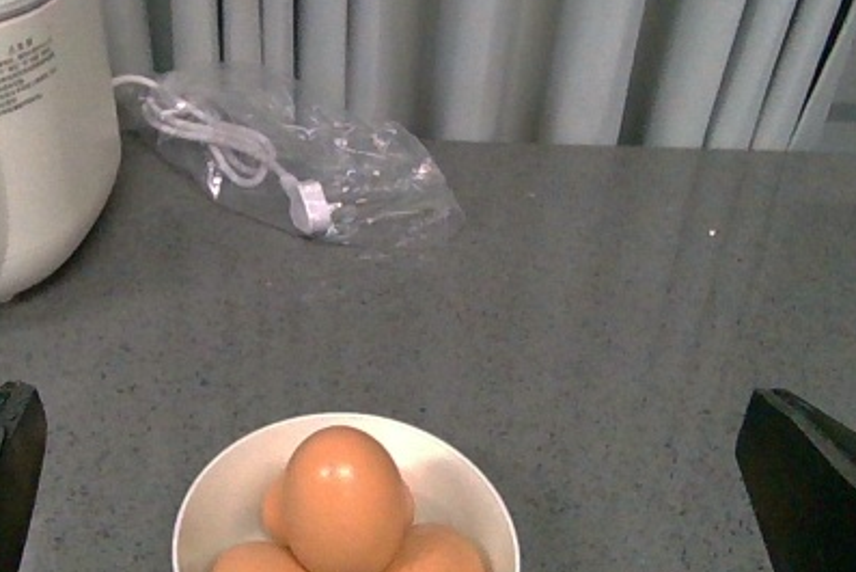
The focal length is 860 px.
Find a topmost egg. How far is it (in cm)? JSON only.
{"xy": [346, 499], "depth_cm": 27.5}
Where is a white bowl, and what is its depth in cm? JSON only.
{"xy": [216, 519], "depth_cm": 31.4}
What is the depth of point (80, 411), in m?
0.409
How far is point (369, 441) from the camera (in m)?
0.291
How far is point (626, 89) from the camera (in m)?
0.680
